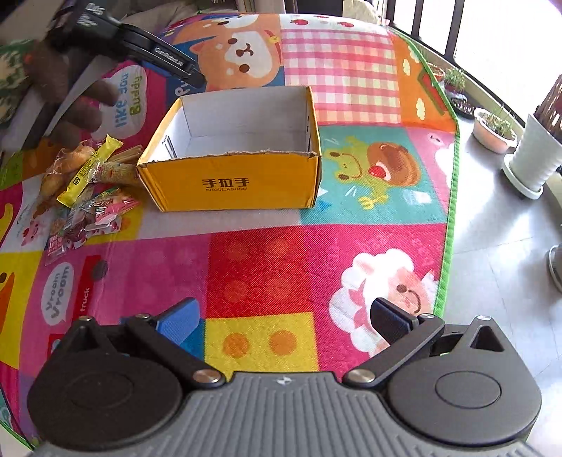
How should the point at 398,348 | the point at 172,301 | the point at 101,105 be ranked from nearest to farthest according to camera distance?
1. the point at 398,348
2. the point at 172,301
3. the point at 101,105

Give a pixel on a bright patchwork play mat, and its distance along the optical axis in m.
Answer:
[266, 266], 0.259 m

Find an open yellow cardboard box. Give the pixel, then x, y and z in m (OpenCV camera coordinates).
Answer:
(231, 183), at (-0.054, -0.056, 0.266)

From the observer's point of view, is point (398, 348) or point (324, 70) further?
point (324, 70)

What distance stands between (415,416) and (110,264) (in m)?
0.33

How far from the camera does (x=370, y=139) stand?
37.3 centimetres

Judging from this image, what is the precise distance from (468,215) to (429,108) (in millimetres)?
833

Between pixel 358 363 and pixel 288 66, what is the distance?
1.389ft

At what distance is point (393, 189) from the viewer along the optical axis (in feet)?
1.06

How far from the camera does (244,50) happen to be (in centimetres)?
35.4

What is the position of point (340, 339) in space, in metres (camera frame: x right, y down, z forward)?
(0.050, 0.091, 0.216)

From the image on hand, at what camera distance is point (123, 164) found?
0.32 meters

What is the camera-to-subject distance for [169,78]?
1.176ft

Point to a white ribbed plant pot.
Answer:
(534, 154)

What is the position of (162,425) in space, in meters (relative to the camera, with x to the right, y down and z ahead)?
(-0.024, 0.037, 0.037)

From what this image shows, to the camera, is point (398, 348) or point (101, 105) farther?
point (101, 105)

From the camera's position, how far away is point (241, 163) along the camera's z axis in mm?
245

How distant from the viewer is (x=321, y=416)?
4.3 cm

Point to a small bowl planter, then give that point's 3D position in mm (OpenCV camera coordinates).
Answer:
(495, 129), at (1403, -707, 1187)

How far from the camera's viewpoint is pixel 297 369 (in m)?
0.20

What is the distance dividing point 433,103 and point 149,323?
52.6 centimetres
